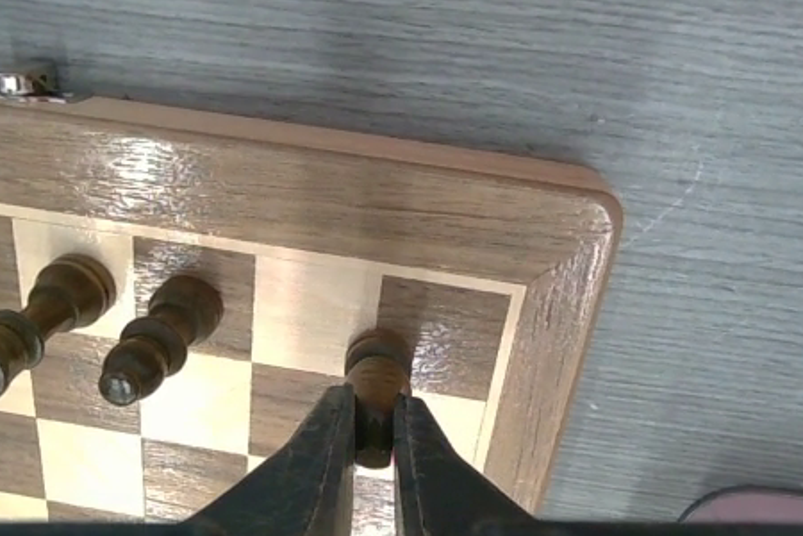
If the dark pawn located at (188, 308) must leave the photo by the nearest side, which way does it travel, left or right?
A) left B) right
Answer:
A)
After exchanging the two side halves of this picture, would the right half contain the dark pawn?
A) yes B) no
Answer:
A)
